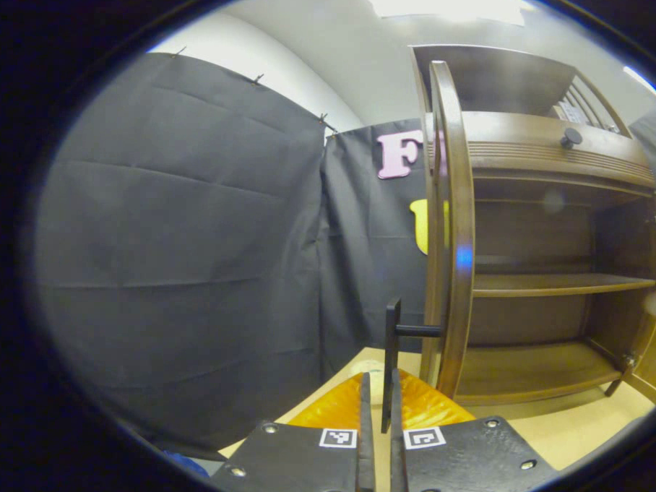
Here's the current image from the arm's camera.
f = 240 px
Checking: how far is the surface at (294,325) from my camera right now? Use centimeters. 126.7 centimeters
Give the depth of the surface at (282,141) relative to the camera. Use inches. 52.1 inches
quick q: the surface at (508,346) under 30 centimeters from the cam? no
